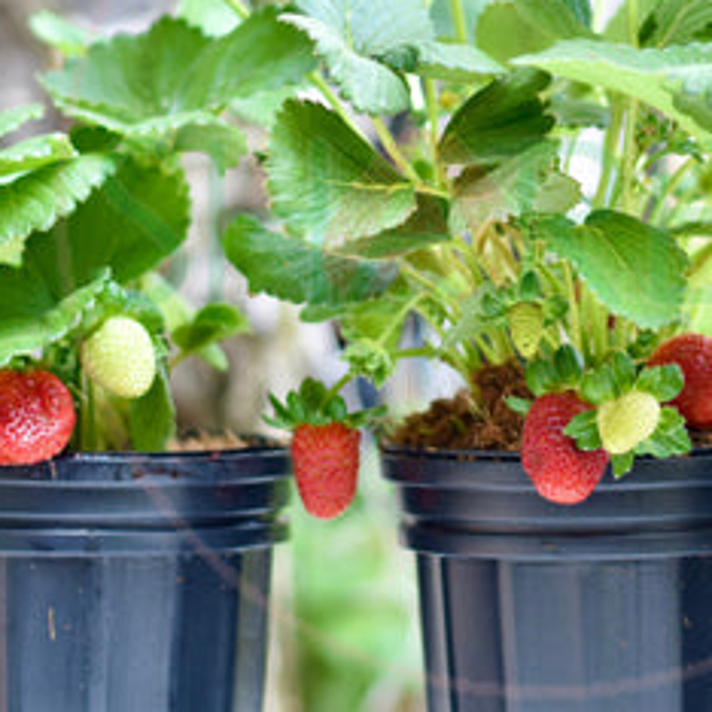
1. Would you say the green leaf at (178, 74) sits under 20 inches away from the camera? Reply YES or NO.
NO
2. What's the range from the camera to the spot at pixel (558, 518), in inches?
32.2 inches
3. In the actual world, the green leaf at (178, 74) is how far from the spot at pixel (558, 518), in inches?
8.9 inches
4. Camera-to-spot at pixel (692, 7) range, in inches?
32.0 inches
